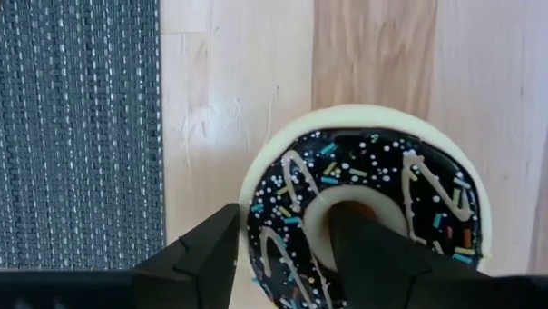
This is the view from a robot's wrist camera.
(1) How far do the arm's fingertips sit from the chocolate-iced donut? Report lengths in cm.
Solution: 3.7
